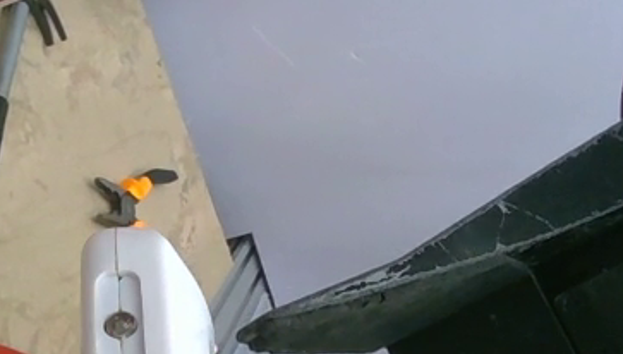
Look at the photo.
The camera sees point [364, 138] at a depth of 0.78 m.
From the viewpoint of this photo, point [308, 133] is 0.79 m away.
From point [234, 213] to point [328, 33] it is 0.22 m.
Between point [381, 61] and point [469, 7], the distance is 0.09 m.
